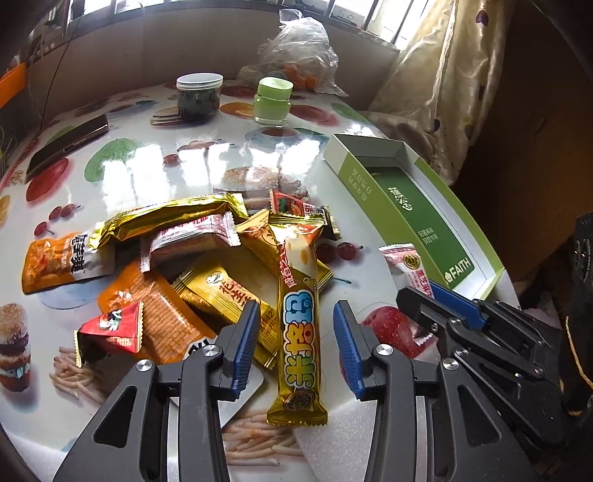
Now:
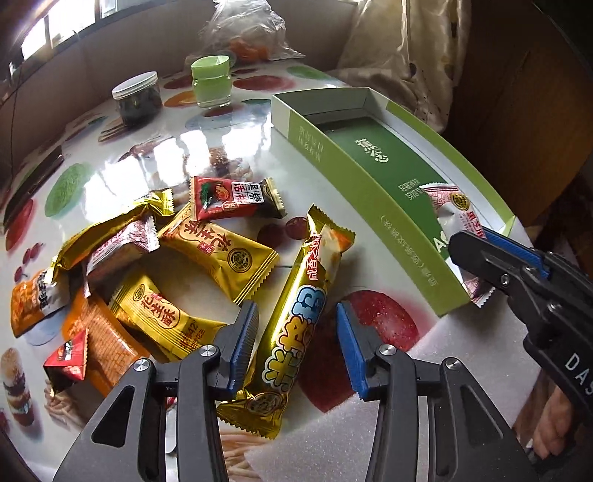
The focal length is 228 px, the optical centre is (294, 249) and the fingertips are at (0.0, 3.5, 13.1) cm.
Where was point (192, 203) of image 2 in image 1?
[272, 212]
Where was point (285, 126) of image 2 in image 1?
[338, 164]
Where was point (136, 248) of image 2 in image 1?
[215, 239]
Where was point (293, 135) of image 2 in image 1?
[344, 173]
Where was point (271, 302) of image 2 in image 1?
[331, 306]
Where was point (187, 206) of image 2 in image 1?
[264, 213]
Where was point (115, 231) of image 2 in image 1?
[189, 218]
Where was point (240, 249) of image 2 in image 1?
[310, 259]
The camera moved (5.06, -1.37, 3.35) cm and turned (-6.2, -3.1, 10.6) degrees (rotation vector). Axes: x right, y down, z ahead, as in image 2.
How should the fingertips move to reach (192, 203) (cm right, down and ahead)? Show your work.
Same point in image 1: (272, 212)
Lens distortion: too large to triangulate
Depth by eye ≈ 13.0 cm
Right of the camera ≈ -6.3 cm
Down from the camera ≈ -2.8 cm
From the fingertips = (right, down, depth) - fingertips = (-6.3, -2.8, 13.0) - (0.0, 3.5, 13.1) = (-6.3, -6.3, -0.1) cm
If I closed now, would that point be between the fingertips? no
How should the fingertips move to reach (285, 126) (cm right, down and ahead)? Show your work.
Same point in image 1: (338, 164)
Lens distortion: large, but it mostly cancels out here
Without the rotation = (338, 164) rotated by (6.2, 3.1, -10.6) degrees = (334, 125)
Shift in x = 334 - 285 = 49 px
Pixels from centre = 334 - 294 = 40 px
Depth = (focal length · move right - pixels from centre · move ahead) / shift = (228 · 5.06 - 40 · 3.35) / 49 = (1153.68 - 134) / 49 = 1019.68 / 49 = 20.8 cm
Right of the camera ≈ -0.9 cm
Down from the camera ≈ -12.4 cm
From the fingertips = (right, down, depth) - fingertips = (-0.9, -12.4, 20.8) - (0.0, 3.5, 13.1) = (-0.9, -15.9, 7.7) cm
If I closed now, would that point be between the fingertips? no
